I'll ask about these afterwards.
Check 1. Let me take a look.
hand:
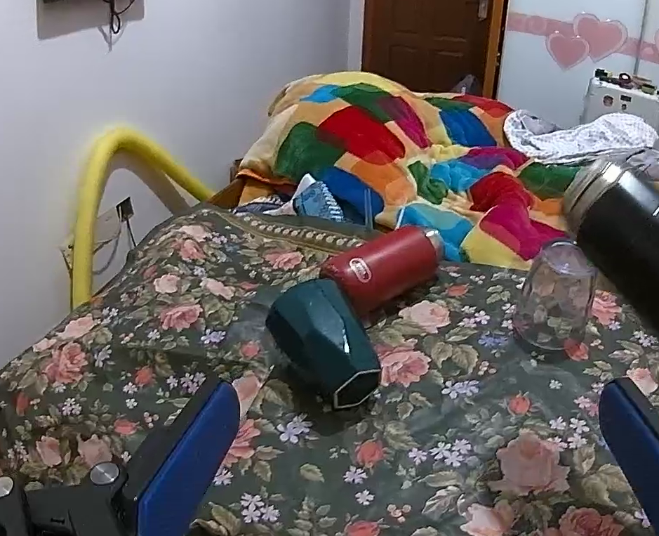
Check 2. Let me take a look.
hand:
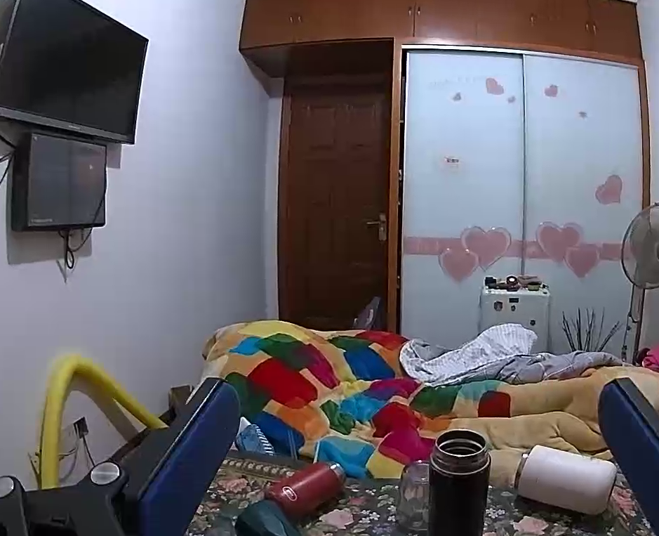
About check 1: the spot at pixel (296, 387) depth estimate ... 34.9 centimeters
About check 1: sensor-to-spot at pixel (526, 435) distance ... 28.3 centimeters
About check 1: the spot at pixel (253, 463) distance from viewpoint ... 29.3 centimeters
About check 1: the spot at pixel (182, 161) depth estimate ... 154.2 centimeters
